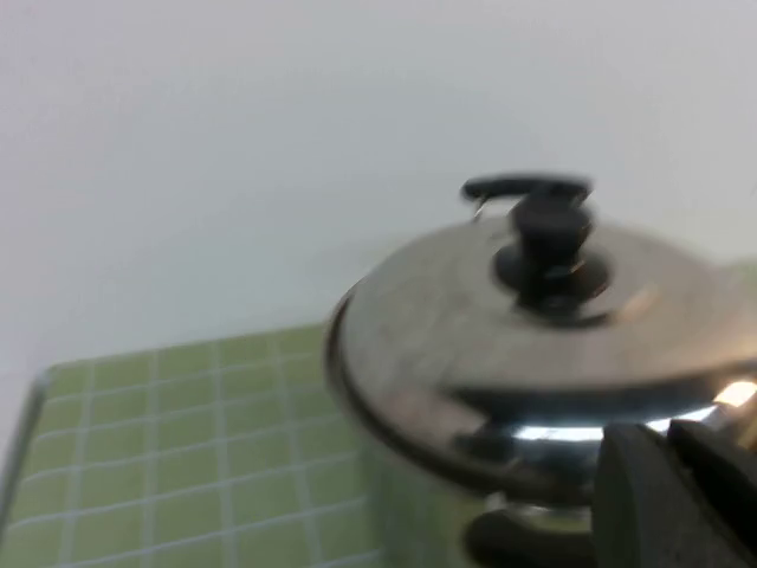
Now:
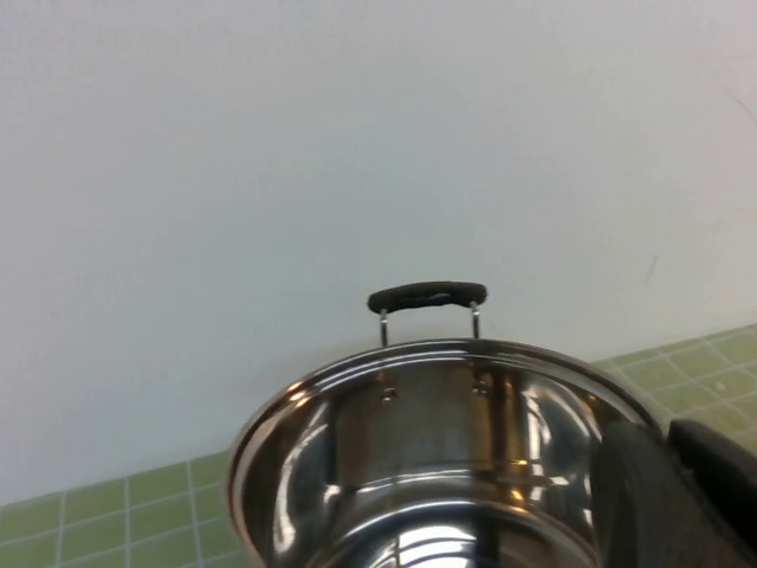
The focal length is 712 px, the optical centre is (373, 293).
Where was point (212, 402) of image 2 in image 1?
[300, 277]
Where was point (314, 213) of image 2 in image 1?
[416, 86]
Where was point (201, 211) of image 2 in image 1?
[301, 77]
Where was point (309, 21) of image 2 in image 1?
out of view
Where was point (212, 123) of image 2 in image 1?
out of view
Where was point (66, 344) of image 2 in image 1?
[163, 208]
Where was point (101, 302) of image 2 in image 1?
[197, 168]
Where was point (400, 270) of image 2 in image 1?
[500, 153]
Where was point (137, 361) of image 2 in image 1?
[230, 230]
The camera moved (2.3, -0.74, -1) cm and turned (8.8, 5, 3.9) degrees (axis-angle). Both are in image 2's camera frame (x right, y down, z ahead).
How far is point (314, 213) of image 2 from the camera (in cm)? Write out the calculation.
In image 1: (416, 86)
Lens distortion: small
With the camera's turn undone = (416, 86) rotated by (-8.8, -5, -3.9) degrees = (343, 200)
Shift in x = 343 - 314 = 29 px
Pixels from centre = 343 - 373 = -30 px
Depth = (focal length * move right - pixels from centre * move ahead) / shift = (712 * 2.3 - (-30) * (-1)) / 29 = (1637.6 - 30) / 29 = 1607.6 / 29 = 55.4 cm
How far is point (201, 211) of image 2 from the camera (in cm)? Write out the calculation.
In image 1: (301, 77)
Lens distortion: small
With the camera's turn undone = (301, 77) rotated by (-8.8, -5, -3.9) degrees = (230, 197)
Shift in x = 230 - 201 = 29 px
Pixels from centre = 230 - 373 = -143 px
Depth = (focal length * move right - pixels from centre * move ahead) / shift = (712 * 2.3 - (-143) * (-1)) / 29 = (1637.6 - 143) / 29 = 1494.6 / 29 = 51.5 cm
